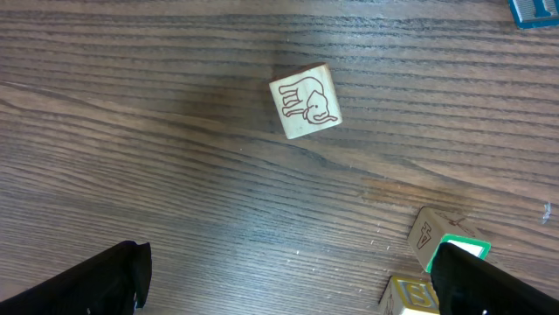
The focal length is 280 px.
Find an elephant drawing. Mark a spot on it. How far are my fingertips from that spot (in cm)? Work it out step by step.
Where the fingertips would meet: pixel (278, 258), depth ≈ 9.5 cm
Elephant drawing: pixel (306, 101), depth ≈ 13.9 cm
Ahead = object depth − fingertip depth = 13.9 − 9.5 = 4.4 cm
Right of the fingertips ≈ 1.3 cm
Down from the fingertips ≈ -6.1 cm
Distance = √(ahead² + right² + down²) = √(4.4² + 1.3² + (-6.1)²) = 7.6 cm
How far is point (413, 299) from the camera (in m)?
0.193
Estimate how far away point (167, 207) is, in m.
0.197
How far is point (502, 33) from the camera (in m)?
0.154
